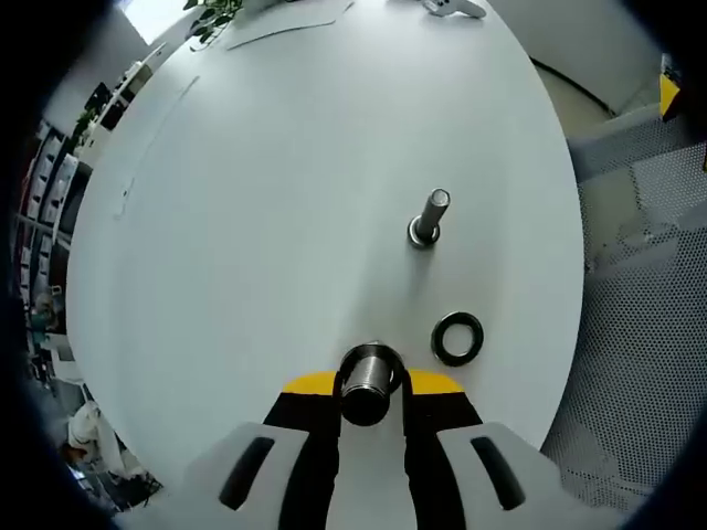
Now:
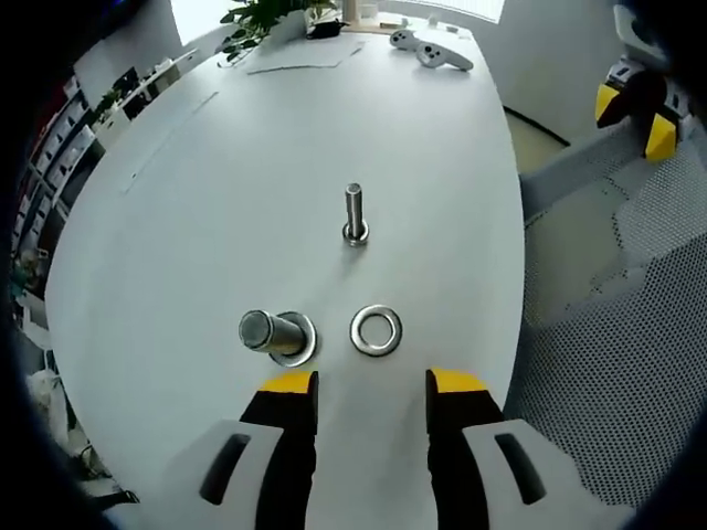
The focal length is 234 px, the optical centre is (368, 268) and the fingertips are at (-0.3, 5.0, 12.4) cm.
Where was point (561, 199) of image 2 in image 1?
[610, 172]
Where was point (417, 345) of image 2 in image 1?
[500, 348]
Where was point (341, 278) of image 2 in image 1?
[413, 287]
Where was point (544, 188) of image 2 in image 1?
[592, 158]
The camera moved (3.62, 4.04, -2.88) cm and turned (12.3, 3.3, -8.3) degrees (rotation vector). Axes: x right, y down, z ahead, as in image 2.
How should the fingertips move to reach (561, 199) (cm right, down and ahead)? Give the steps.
In image 1: (610, 172)
Lens distortion: too large to triangulate
Depth by eye ≈ 18.0 cm
Right of the camera ≈ 20.9 cm
Down from the camera ≈ -7.5 cm
Offset = (right, down, depth) − fingertips = (20.9, -7.5, 18.0) − (-0.3, 5.0, 12.4) = (21.2, -12.5, 5.6) cm
Between the fingers? no
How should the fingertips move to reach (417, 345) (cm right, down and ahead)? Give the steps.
In image 1: (500, 348)
Lens distortion: too large to triangulate
Depth by eye ≈ 15.7 cm
Right of the camera ≈ 3.4 cm
Down from the camera ≈ 5.4 cm
Offset = (right, down, depth) − fingertips = (3.4, 5.4, 15.7) − (-0.3, 5.0, 12.4) = (3.7, 0.4, 3.3) cm
Between the fingers? no
